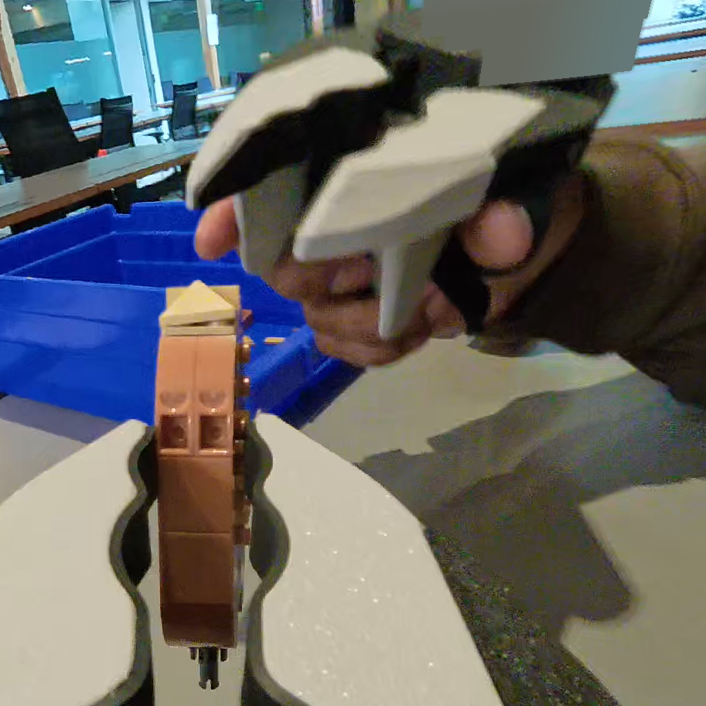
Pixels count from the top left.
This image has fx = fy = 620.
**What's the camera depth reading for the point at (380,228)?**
0.162 m

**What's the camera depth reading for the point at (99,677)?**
0.061 m

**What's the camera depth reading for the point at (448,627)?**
0.078 m

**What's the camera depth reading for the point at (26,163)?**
2.920 m

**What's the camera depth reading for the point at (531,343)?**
0.484 m

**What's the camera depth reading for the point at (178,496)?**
0.119 m

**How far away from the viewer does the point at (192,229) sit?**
0.559 m

